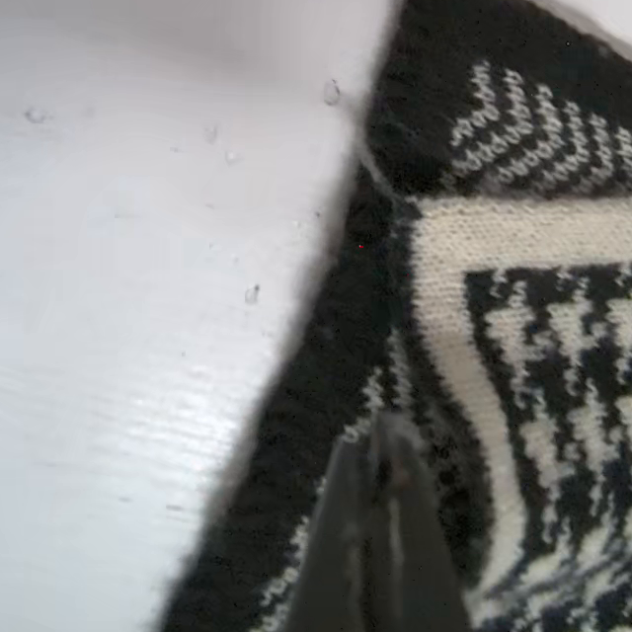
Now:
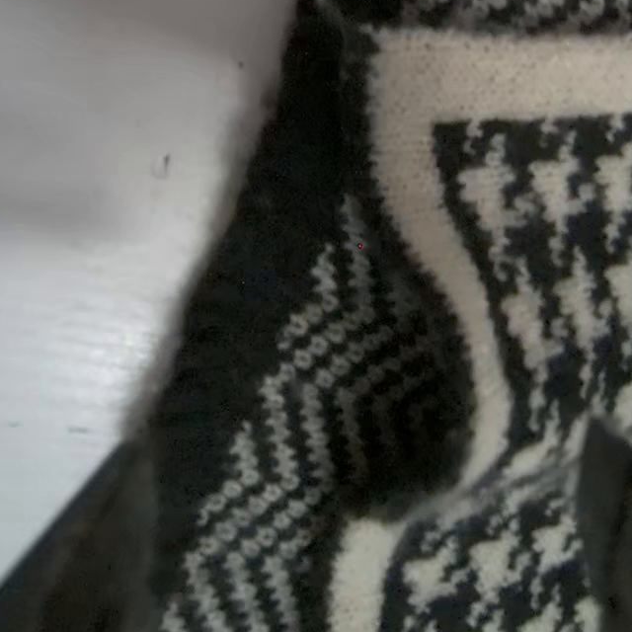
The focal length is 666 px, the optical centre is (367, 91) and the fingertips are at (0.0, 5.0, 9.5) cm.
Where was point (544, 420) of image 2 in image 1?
[556, 534]
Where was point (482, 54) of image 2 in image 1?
[506, 216]
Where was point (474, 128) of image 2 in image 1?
[499, 276]
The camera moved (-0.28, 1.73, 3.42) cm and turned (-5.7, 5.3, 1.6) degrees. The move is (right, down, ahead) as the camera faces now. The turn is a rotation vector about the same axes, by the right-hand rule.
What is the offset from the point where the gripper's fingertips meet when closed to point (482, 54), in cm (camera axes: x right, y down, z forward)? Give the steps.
Match in image 1: (506, 216)
Lens distortion: small, but non-square pixels can throw off triangulation
Estimated depth ≈ 13.0 cm
Right of the camera = (x - centre x) × depth / focal length = (482 - 367) × 13.0 / 666 = 2.2 cm
Down from the camera = (y - centre y) × depth / focal length = (54 - 91) × 13.0 / 666 = -0.7 cm
Offset = (right, down, depth) - fingertips = (2.2, -0.7, 13.0) - (0.0, 5.0, 9.5) = (2.2, -5.7, 3.5) cm
If I closed now, would that point be between the fingertips? no
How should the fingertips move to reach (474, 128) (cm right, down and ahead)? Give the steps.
Match in image 1: (499, 276)
Lens distortion: small, but non-square pixels can throw off triangulation
Estimated depth ≈ 13.3 cm
Right of the camera = (x - centre x) × depth / focal length = (474 - 367) × 13.3 / 666 = 2.1 cm
Down from the camera = (y - centre y) × depth / focal length = (128 - 91) × 13.3 / 666 = 0.7 cm
Offset = (right, down, depth) - fingertips = (2.1, 0.7, 13.3) - (0.0, 5.0, 9.5) = (2.1, -4.3, 3.8) cm
If I closed now, would that point be between the fingertips? no
